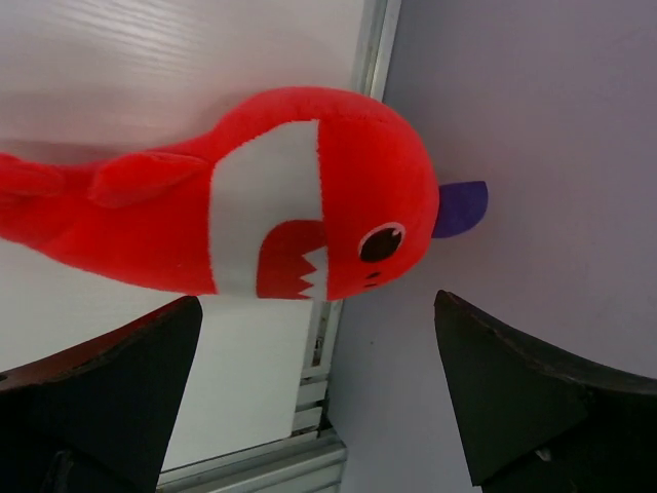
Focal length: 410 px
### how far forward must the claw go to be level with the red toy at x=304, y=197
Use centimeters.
3.8 cm

